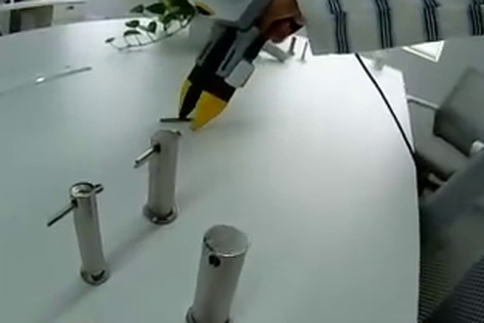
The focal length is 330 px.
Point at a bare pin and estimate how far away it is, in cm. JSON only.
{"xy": [217, 280], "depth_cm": 14.2}
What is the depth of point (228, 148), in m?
0.36
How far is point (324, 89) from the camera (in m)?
0.71
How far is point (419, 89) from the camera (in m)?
2.05
